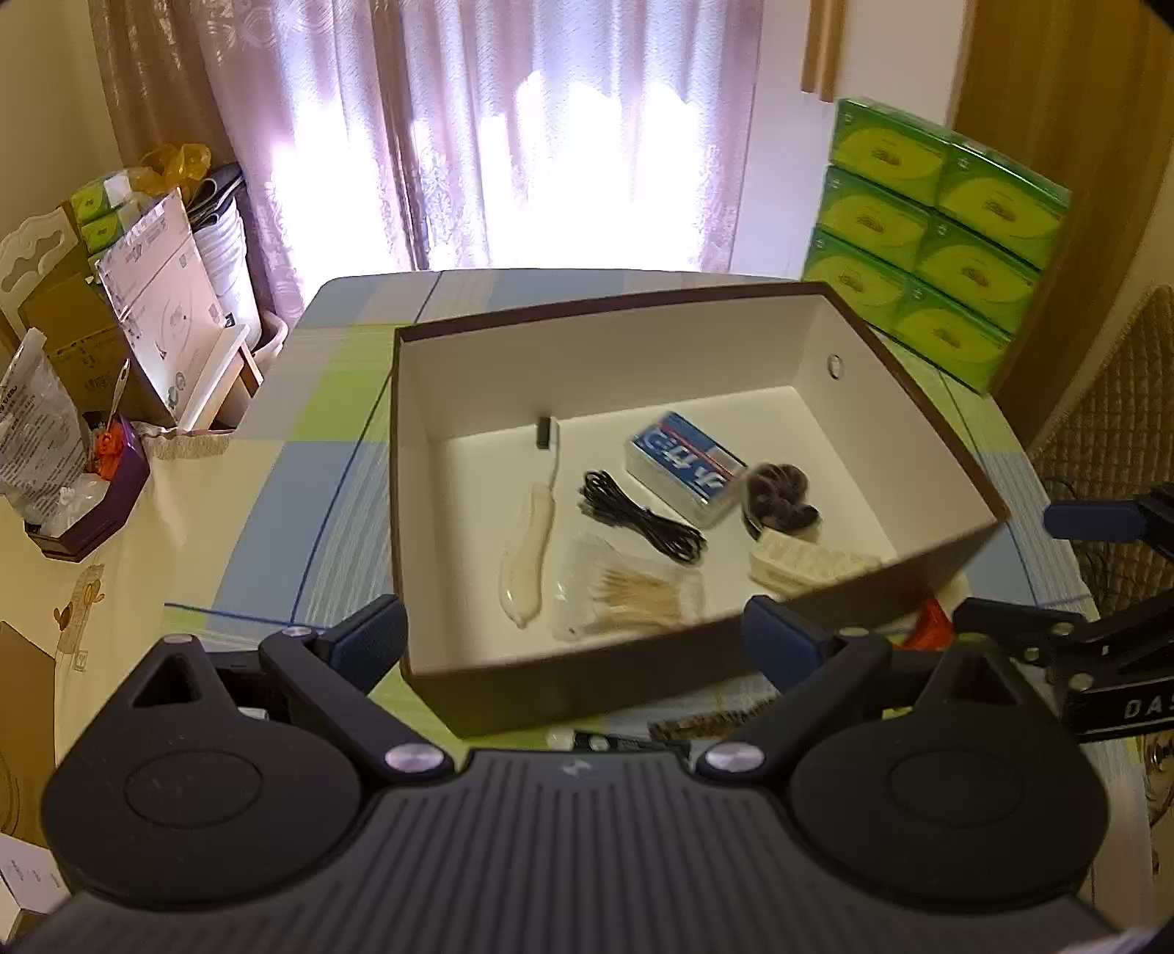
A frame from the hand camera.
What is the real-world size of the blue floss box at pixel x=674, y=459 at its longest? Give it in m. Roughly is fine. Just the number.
0.08
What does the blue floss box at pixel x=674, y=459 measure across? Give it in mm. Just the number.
59
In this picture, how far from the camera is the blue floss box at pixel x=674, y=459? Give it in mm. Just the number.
385
